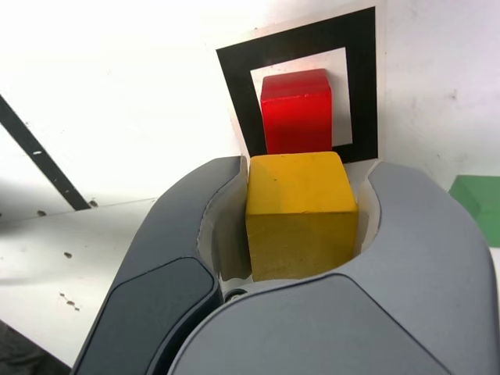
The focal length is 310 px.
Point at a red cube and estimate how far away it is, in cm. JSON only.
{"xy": [297, 111], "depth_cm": 17.5}
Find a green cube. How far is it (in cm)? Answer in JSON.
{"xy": [478, 199], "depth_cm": 21.6}
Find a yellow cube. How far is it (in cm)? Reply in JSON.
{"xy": [298, 212], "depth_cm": 10.5}
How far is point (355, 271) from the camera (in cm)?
6.3
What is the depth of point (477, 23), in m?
0.174
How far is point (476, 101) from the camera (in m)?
0.201
